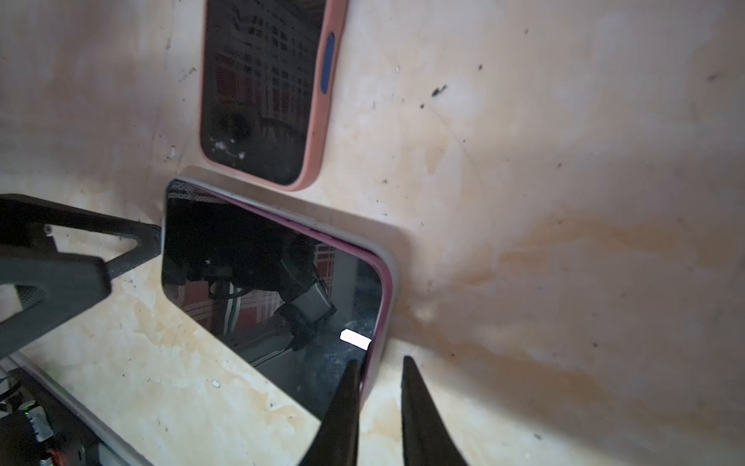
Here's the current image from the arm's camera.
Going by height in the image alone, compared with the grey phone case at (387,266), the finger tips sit lower.
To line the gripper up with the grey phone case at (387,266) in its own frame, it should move 0.2 in to the right and 1.0 in up.
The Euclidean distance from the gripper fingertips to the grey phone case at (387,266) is 1.5 in.
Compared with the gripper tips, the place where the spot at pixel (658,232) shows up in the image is higher.
